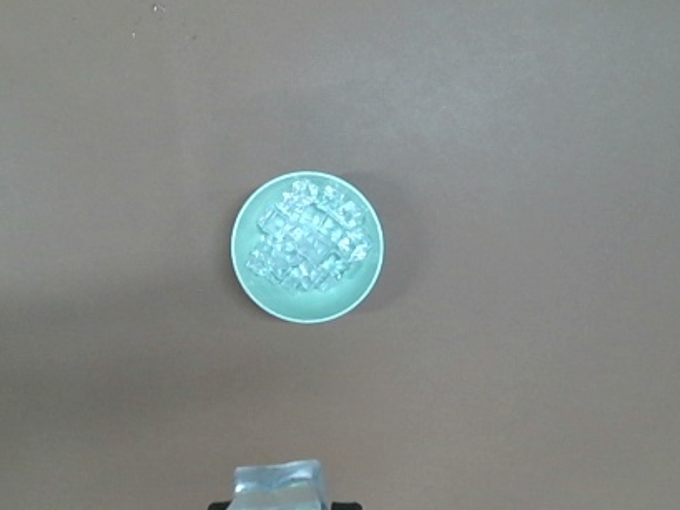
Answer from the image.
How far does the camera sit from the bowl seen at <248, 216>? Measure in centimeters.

57.6 centimeters.

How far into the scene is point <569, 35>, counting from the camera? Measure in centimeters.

60.0 centimeters.

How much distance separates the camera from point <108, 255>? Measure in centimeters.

61.9 centimeters.

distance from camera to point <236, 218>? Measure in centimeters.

61.4 centimeters.

